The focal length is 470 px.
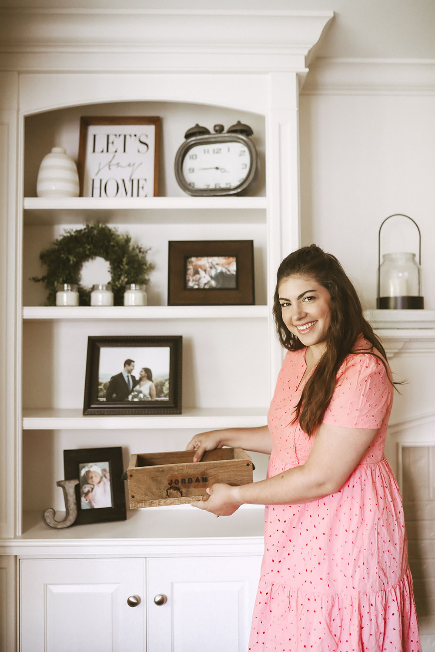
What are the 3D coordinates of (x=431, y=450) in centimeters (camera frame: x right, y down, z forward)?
(86, 50, 190)

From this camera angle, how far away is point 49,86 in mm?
1754

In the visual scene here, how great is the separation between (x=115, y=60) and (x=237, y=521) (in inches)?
70.7

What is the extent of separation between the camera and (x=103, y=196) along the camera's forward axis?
1.91m

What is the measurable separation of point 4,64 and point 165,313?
107 centimetres

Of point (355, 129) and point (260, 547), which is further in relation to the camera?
point (355, 129)

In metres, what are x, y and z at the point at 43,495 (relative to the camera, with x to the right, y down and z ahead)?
(-0.73, 0.71, 2.00)

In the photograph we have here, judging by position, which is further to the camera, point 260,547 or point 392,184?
point 392,184

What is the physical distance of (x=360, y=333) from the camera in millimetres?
1260

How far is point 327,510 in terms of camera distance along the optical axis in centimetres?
123

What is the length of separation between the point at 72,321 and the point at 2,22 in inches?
43.6

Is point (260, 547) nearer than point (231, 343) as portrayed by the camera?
Yes

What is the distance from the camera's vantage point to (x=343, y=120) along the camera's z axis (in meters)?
2.05

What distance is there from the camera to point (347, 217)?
2039mm

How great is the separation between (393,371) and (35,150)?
1.76 m

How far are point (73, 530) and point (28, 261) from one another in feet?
3.57

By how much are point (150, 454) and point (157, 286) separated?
749 millimetres

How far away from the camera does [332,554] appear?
1.22 m

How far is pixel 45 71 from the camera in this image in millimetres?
1738

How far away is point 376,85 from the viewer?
2021 millimetres

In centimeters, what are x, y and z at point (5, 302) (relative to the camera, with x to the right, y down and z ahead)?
(-76, -9, 170)
